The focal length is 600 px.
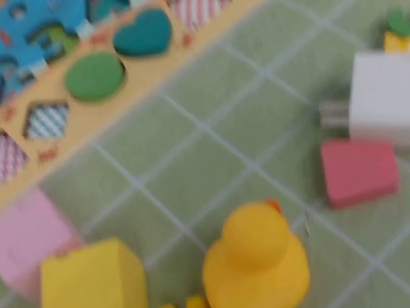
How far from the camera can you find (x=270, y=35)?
1.233ft

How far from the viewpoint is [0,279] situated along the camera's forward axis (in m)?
0.32

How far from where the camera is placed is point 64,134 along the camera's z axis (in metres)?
0.37

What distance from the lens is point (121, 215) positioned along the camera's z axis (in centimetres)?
32.8

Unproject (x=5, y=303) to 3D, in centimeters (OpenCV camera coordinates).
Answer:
(-10.0, 7.5, 31.5)

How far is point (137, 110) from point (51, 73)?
72 millimetres

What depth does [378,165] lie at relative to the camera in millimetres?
291

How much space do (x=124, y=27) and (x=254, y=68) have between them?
9.6cm

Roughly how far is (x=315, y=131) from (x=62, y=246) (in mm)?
143

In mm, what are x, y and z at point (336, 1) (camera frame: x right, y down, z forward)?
(83, -96, 377)

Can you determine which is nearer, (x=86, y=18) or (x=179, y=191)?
(x=179, y=191)

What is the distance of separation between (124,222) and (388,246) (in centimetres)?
13.7

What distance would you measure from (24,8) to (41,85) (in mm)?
85

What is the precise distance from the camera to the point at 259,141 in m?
0.33

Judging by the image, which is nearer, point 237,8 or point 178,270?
point 178,270

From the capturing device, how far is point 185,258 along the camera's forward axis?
0.30 meters

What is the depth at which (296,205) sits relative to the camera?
30.4 centimetres

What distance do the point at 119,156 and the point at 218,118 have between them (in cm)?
6.1

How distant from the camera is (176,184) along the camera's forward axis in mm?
330

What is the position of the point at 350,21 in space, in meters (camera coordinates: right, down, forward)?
(0.089, -0.081, 0.365)
